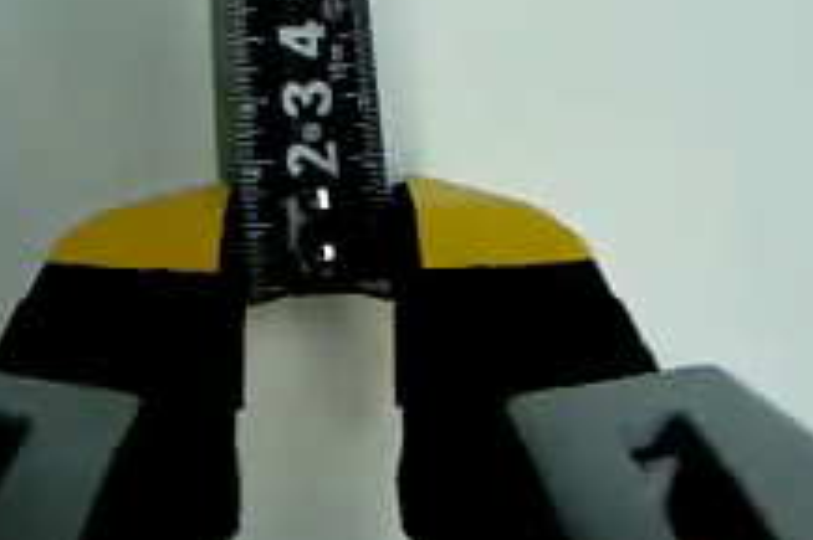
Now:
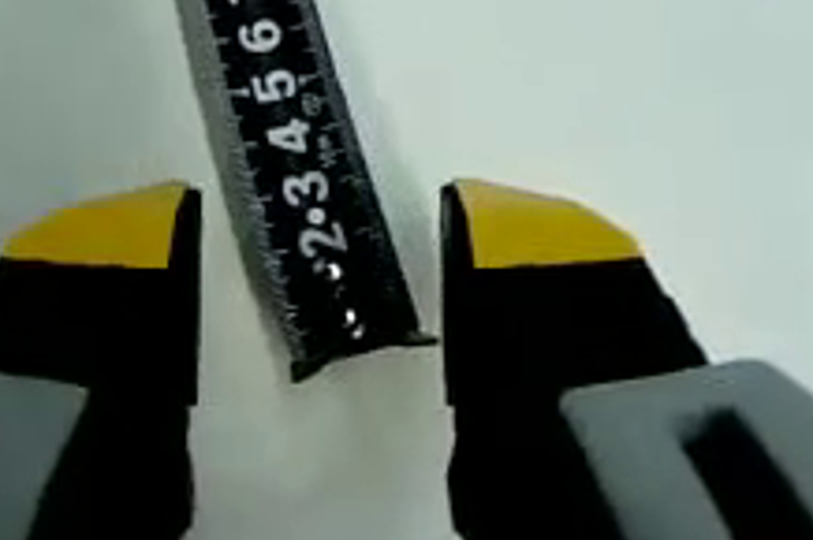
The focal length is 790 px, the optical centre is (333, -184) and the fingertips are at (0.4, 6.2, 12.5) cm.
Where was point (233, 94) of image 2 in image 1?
[251, 42]
